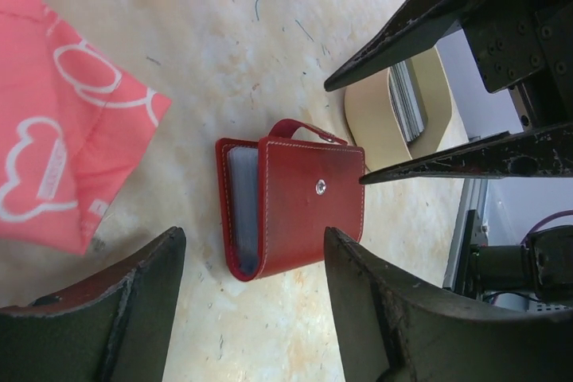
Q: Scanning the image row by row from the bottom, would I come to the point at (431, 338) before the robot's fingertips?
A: yes
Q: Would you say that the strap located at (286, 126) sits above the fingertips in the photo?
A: yes
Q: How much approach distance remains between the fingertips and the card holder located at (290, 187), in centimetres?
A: 3.5
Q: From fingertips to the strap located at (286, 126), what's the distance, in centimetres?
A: 8.9
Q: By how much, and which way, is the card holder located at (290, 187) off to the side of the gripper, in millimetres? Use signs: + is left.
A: -19
